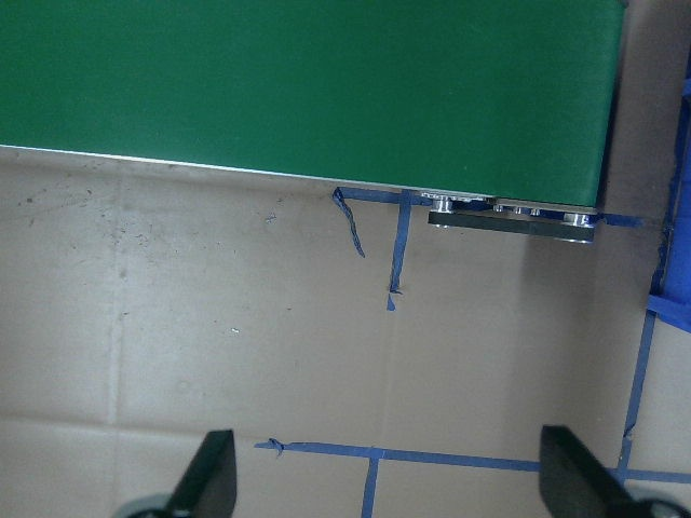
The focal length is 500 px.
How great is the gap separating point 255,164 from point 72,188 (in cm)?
18.7

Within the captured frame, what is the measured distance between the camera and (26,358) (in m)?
0.46

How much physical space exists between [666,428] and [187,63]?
529mm

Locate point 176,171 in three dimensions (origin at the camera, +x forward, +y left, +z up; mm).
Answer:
(439, 150, 77)

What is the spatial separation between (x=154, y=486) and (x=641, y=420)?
46.5 cm

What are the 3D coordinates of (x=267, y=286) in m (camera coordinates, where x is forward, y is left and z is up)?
(0.453, 0.073, -0.025)

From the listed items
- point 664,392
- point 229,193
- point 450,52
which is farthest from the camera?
point 664,392

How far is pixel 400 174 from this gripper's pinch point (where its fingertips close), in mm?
246

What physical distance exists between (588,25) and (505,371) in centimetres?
29.4

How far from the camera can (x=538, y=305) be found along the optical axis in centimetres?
45.9

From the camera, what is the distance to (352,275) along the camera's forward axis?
17.82 inches

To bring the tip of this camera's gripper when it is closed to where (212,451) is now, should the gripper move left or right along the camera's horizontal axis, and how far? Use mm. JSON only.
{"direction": "left", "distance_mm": 47}

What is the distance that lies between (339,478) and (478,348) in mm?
180

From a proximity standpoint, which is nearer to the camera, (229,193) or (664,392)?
(229,193)

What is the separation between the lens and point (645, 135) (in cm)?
44.2

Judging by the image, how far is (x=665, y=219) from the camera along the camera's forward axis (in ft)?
1.48

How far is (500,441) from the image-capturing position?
473 millimetres

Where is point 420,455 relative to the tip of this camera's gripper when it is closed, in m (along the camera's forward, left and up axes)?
(0.314, -0.057, -0.128)

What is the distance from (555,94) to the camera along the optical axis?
0.37 metres

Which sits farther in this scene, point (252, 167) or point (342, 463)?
point (342, 463)

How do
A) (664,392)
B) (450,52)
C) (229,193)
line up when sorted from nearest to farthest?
(450,52), (229,193), (664,392)

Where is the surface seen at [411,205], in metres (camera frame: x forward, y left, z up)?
(0.446, -0.057, 0.048)

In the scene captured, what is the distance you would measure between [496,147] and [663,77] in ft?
0.64

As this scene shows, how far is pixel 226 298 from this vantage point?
45.3cm

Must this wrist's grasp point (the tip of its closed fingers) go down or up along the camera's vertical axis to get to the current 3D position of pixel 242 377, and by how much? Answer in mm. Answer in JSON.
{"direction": "down", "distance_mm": 51}

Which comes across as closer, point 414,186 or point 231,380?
point 414,186

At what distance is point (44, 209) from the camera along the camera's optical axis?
0.44 metres
